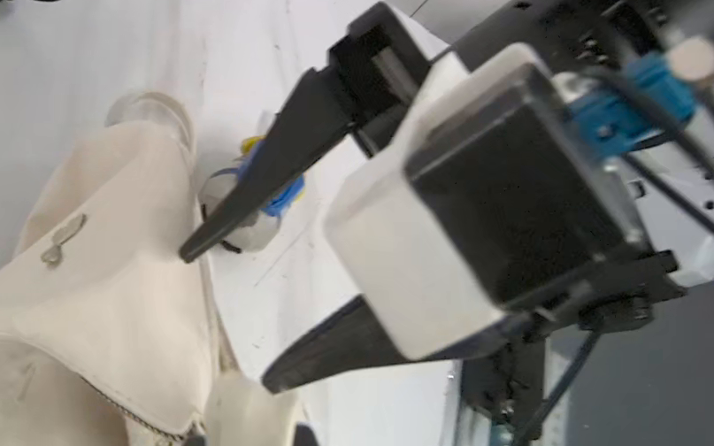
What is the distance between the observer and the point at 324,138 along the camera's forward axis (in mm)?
197

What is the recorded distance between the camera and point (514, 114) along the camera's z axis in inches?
4.17

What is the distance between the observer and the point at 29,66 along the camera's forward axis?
38.1cm

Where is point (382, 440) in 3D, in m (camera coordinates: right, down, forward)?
(0.011, 0.137, 0.458)

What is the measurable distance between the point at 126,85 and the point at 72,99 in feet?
0.149

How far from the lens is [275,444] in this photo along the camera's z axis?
0.081m

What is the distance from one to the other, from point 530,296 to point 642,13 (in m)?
0.095

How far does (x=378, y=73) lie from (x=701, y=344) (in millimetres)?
628

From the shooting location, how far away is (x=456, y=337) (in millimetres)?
121

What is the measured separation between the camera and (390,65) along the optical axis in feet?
0.605

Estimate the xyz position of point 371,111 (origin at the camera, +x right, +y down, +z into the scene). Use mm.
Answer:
(3, -35, 195)

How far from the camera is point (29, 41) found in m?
0.387

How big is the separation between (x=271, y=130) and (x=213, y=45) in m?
0.321

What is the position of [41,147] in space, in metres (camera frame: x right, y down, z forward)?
(-0.214, -0.046, 0.369)

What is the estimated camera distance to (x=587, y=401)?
58.7 cm

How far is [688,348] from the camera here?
69.5 centimetres
